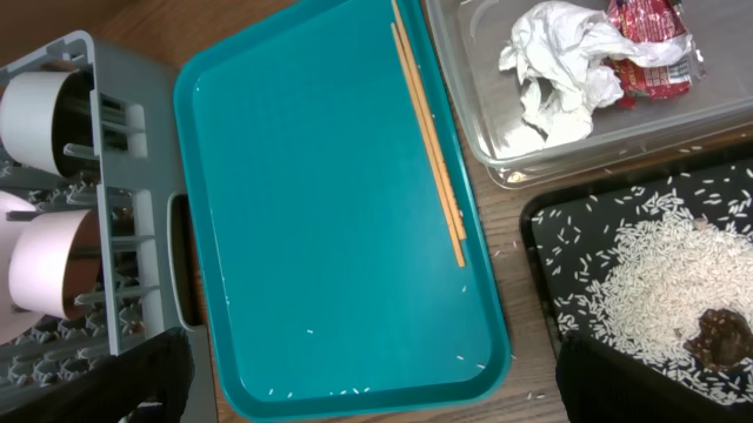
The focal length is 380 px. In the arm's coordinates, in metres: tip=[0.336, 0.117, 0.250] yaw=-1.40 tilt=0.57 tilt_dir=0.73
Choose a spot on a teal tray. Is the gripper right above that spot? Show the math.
Teal tray: pixel (351, 315)
Spot straight below the gripper: (469, 262)
Error right in the image ≈ -0.112 m
Error up in the image ≈ -0.056 m
Image right, in the arm's axes = (cos(yaw), sin(yaw)) = (cos(-1.40), sin(-1.40)) = (0.170, -0.985)
Image up, in the arm's axes = (-sin(yaw), cos(yaw)) = (0.985, 0.170)
Move = error right × image right + error up × image up = -0.112 × (0.170, -0.985) + (-0.056) × (0.985, 0.170) = (-0.074, 0.101) m
Target = tip + move = (0.336, 0.117) + (-0.074, 0.101) = (0.262, 0.218) m
Distance to move = √((-0.074)² + 0.101²) = 0.125 m
Lined up (within 0.02 m)? 0.125 ≥ 0.02, so no
